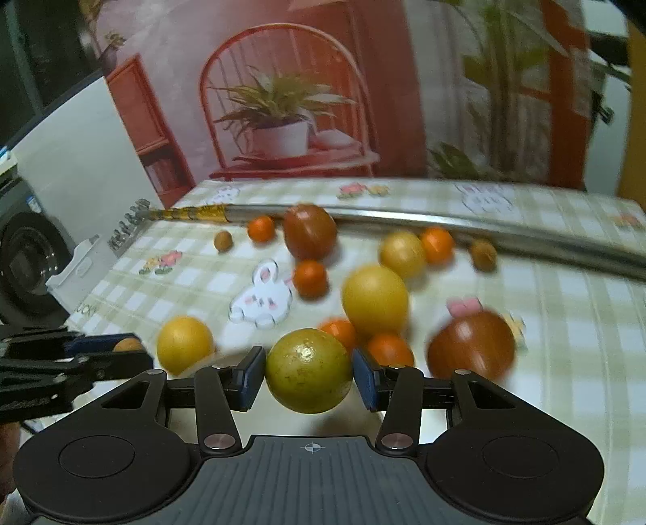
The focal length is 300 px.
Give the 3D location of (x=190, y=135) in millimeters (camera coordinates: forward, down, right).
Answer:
(696, -395, -322)

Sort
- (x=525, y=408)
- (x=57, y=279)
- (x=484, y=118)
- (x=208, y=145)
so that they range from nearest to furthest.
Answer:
1. (x=525, y=408)
2. (x=484, y=118)
3. (x=208, y=145)
4. (x=57, y=279)

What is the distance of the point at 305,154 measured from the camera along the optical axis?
0.660 metres

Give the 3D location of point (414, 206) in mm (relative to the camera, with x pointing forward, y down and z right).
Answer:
(373, -101, 137)

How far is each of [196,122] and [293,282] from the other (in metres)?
0.617

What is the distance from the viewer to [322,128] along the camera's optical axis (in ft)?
1.979

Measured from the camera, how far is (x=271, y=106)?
0.592 meters

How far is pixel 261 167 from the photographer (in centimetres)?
72.4

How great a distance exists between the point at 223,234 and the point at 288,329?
18.5 centimetres

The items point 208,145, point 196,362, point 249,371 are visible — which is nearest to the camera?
point 249,371

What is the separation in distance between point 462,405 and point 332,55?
24.61 inches

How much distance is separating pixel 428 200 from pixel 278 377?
34.3cm

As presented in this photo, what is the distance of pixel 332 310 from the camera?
0.927 feet

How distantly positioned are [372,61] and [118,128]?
1.111 metres

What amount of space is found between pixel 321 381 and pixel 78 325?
0.450 meters

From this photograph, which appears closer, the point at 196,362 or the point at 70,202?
the point at 196,362

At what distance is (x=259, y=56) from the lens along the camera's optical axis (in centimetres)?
50.3

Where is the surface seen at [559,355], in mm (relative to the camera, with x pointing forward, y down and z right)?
(179, 59, 203)

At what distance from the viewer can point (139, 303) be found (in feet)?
1.210

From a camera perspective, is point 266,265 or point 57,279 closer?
point 266,265

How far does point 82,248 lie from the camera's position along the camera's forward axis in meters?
1.066

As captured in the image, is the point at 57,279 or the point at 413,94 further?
the point at 57,279

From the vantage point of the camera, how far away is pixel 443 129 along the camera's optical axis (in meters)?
0.514
